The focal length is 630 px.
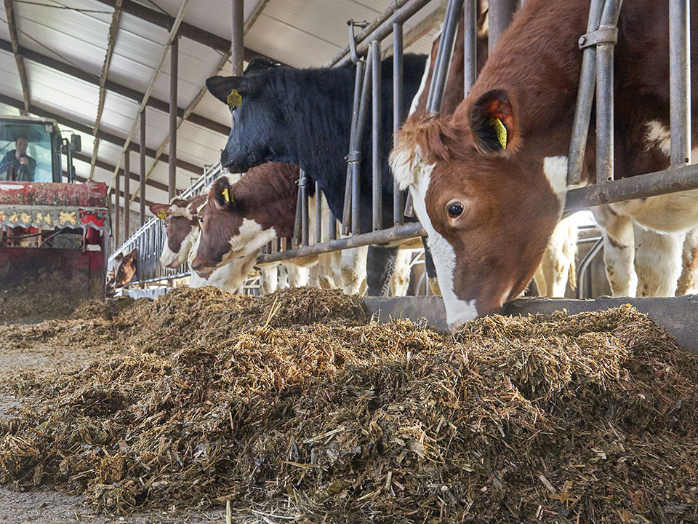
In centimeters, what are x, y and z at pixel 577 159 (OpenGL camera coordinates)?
(70, 31, -192)

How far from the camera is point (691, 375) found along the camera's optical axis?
1.35m

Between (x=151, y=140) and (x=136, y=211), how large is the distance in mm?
12207

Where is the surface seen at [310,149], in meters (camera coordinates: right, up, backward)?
(-0.26, 0.76, -4.21)

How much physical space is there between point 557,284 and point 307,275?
130 inches

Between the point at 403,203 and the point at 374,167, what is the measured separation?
0.87 feet

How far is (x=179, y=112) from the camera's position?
44.6ft

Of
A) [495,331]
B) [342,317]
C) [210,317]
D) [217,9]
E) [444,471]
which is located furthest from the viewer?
[217,9]

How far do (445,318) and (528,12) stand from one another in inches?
44.0

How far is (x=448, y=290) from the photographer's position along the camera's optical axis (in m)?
2.06

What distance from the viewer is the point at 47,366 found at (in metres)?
2.83

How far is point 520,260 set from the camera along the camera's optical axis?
2.00m

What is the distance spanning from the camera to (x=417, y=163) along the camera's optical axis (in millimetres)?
2048

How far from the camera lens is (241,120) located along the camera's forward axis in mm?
4492

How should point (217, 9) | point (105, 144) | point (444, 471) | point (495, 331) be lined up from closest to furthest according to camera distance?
point (444, 471)
point (495, 331)
point (217, 9)
point (105, 144)

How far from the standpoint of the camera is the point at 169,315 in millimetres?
3656

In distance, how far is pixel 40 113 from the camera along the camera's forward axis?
1842cm

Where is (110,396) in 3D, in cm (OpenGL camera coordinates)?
(-60, -34, -155)

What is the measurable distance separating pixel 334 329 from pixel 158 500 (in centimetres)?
102

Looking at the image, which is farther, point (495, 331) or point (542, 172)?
point (542, 172)

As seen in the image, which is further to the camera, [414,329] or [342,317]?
[342,317]

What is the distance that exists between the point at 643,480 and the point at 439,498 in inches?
13.7
